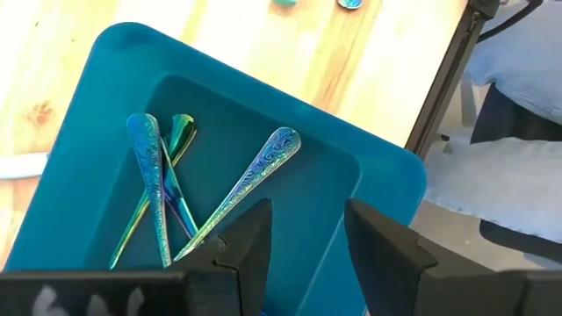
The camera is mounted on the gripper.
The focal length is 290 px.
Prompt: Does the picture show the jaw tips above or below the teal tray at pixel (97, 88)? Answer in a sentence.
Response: The jaw tips appear below the teal tray at pixel (97, 88) in the picture.

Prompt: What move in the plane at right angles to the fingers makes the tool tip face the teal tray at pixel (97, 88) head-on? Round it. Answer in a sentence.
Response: Before approaching the teal tray at pixel (97, 88), the arm must first move 4 in to the left and 2 in up.

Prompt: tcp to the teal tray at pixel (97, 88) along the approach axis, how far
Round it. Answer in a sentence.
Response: Ignoring sideways offset, the teal tray at pixel (97, 88) is ahead of the fingertips along the approach axis by 2 in.

